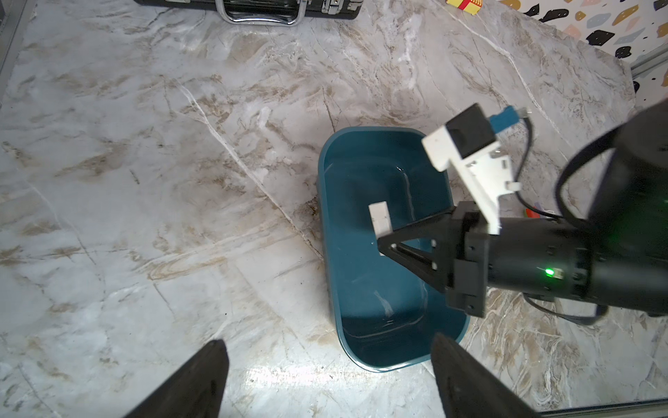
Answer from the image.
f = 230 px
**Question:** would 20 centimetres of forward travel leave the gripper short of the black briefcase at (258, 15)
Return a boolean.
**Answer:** True

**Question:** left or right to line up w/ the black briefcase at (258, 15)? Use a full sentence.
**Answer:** Measured against the claw, the black briefcase at (258, 15) lies left.

